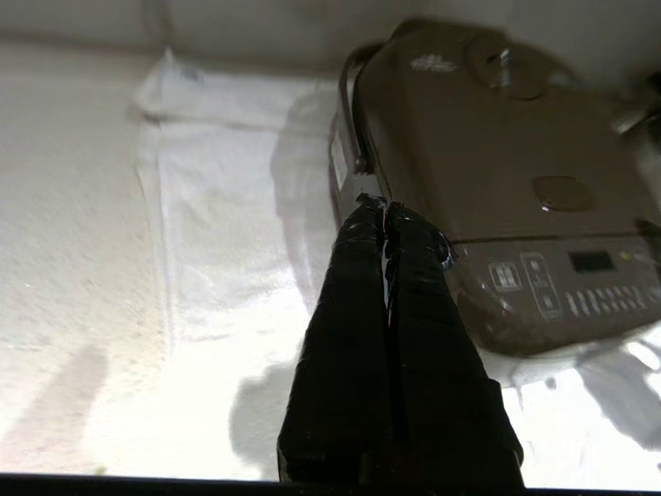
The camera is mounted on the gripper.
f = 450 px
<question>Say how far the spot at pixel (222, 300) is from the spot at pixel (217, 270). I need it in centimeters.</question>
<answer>Approximately 3.6 cm</answer>
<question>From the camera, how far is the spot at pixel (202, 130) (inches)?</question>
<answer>Approximately 22.9 in</answer>
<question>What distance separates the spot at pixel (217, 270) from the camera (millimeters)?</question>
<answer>Approximately 490 mm</answer>
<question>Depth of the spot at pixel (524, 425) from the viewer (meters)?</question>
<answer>Approximately 0.468 m</answer>
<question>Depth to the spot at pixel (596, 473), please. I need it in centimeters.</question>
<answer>Approximately 46.5 cm</answer>
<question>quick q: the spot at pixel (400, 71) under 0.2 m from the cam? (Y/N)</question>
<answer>N</answer>
